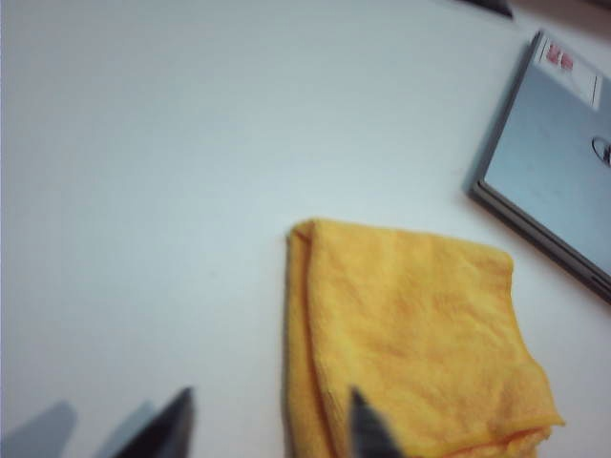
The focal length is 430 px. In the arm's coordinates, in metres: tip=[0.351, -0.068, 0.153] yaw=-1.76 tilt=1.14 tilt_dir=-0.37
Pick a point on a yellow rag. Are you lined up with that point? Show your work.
Yellow rag: pixel (402, 317)
Going straight down, the gripper lands: below the picture
Offset right in the picture ≈ 0.108 m
Offset up in the picture ≈ 0.081 m
Picture right, in the arm's axes = (cos(yaw), sin(yaw)) = (cos(-1.76), sin(-1.76)) = (-0.188, -0.982)
Picture up, in the arm's axes = (-sin(yaw), cos(yaw)) = (0.982, -0.188)
Move = offset right × picture right + offset up × picture up = 0.108 × (-0.188, -0.982) + 0.081 × (0.982, -0.188) = (0.059, -0.121) m
Goal = tip + move = (0.351, -0.068) + (0.059, -0.121) = (0.410, -0.189) m
Length of the move = √(0.059² + (-0.121)²) = 0.135 m
Lined up (within 0.02 m)? 0.135 ≥ 0.02, so no
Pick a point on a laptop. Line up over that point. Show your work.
Laptop: pixel (544, 172)
Going straight down, the gripper lands: below the picture
Offset right in the picture ≈ 0.264 m
Offset up in the picture ≈ 0.241 m
Picture right, in the arm's axes = (cos(yaw), sin(yaw)) = (cos(-1.76), sin(-1.76)) = (-0.188, -0.982)
Picture up, in the arm's axes = (-sin(yaw), cos(yaw)) = (0.982, -0.188)
Move = offset right × picture right + offset up × picture up = 0.264 × (-0.188, -0.982) + 0.241 × (0.982, -0.188) = (0.187, -0.305) m
Goal = tip + move = (0.351, -0.068) + (0.187, -0.305) = (0.538, -0.373) m
Length of the move = √(0.187² + (-0.305)²) = 0.358 m
Lined up before moving (within 0.02 m)? 0.358 ≥ 0.02, so no
